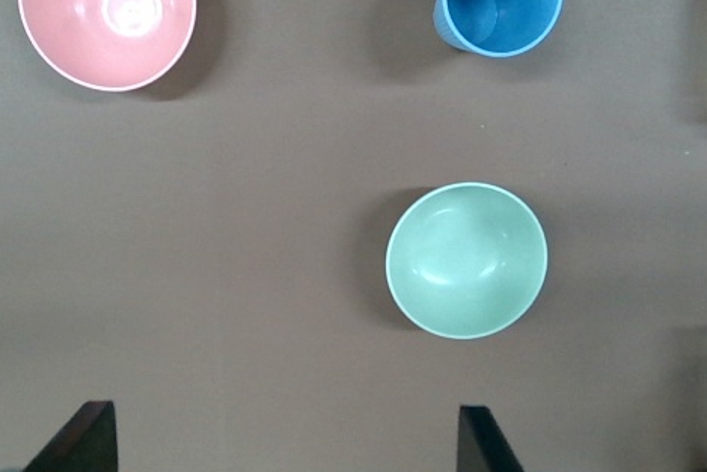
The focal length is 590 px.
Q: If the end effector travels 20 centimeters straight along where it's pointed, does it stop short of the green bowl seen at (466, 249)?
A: yes
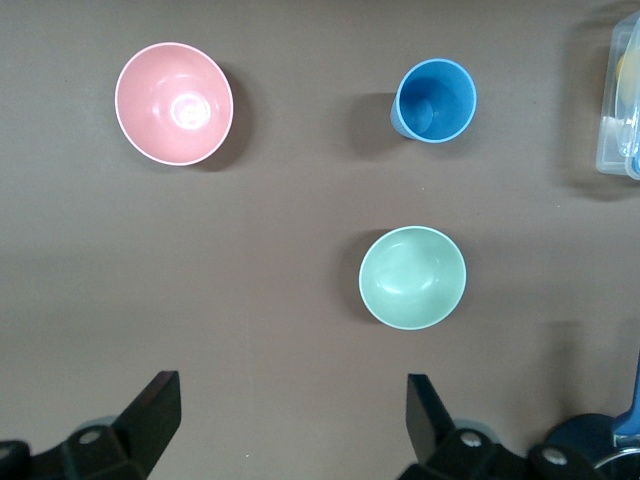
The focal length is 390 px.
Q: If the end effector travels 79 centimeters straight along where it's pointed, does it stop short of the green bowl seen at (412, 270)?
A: no
